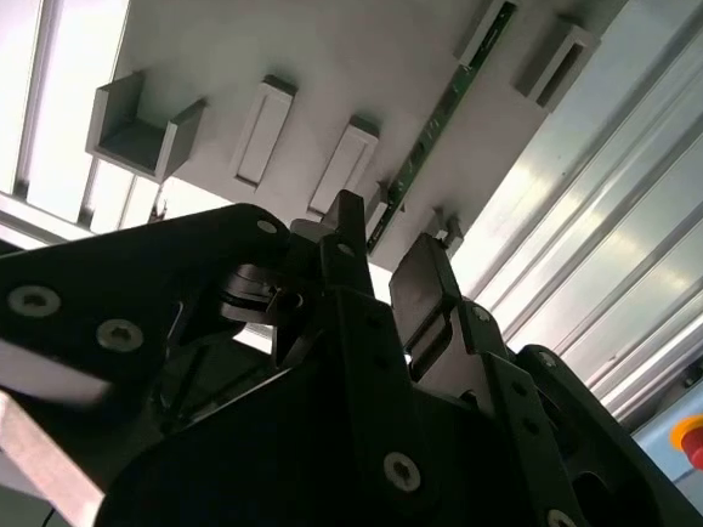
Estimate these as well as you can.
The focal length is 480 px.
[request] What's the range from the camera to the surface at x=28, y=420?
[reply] Measured from the camera, the surface at x=28, y=420 is 64 mm away.
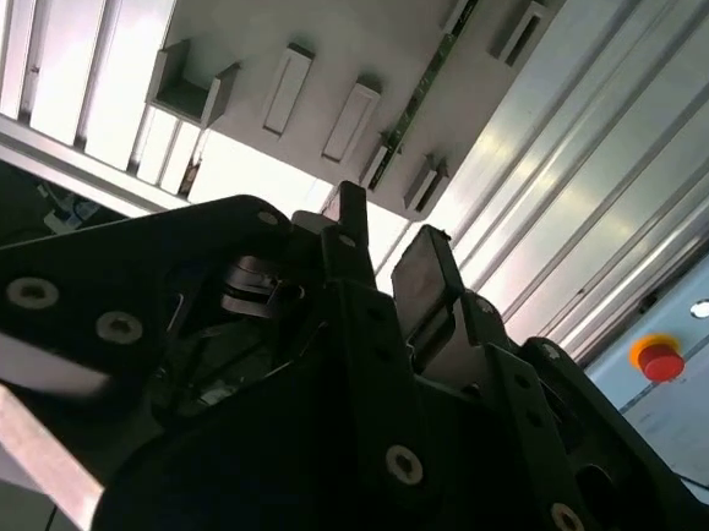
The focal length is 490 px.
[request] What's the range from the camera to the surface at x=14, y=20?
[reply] Measured from the camera, the surface at x=14, y=20 is 306 mm away.
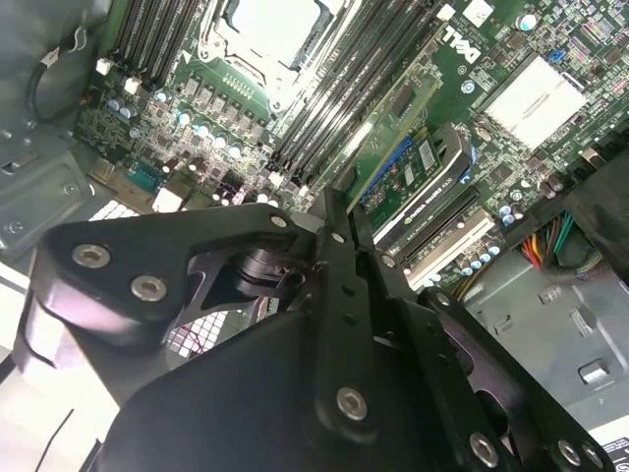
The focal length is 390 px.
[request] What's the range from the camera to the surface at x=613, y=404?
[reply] Measured from the camera, the surface at x=613, y=404 is 188 mm away.
